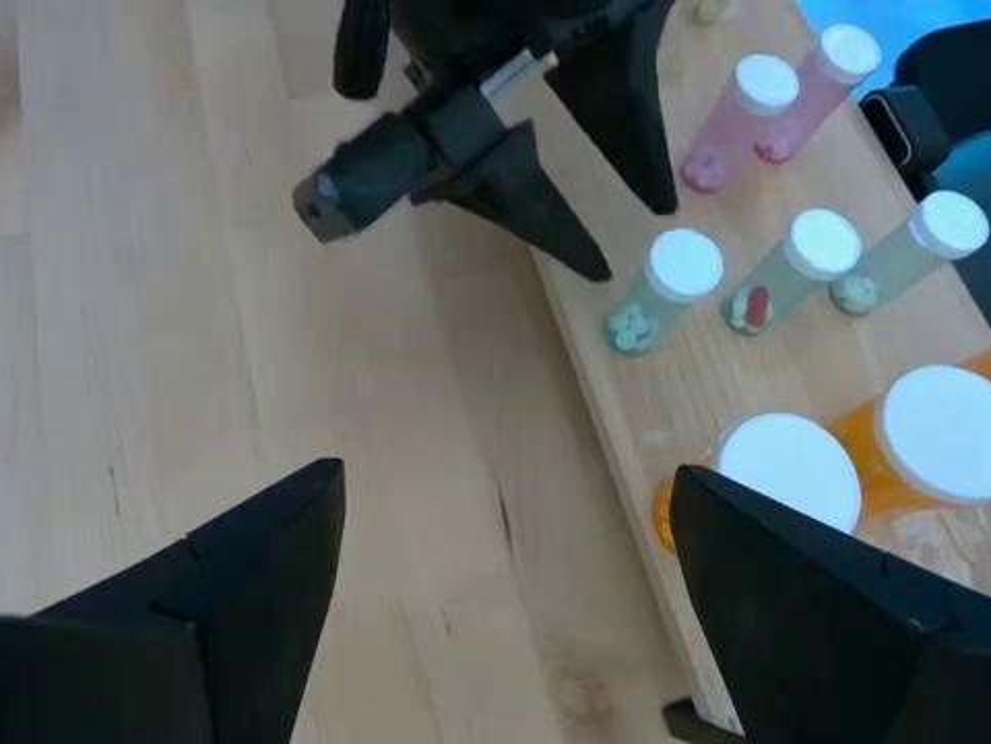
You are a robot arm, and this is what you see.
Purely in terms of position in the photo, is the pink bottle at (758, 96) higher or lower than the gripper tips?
Higher.
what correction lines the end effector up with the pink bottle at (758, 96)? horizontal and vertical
Right: 4.5 in; up: 2.8 in.
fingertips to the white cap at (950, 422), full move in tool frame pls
Right: 6.0 in; down: 1.2 in; forward: 4.0 in.
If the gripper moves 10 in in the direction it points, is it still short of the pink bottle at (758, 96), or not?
No.
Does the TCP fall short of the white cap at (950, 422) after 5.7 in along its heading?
No.
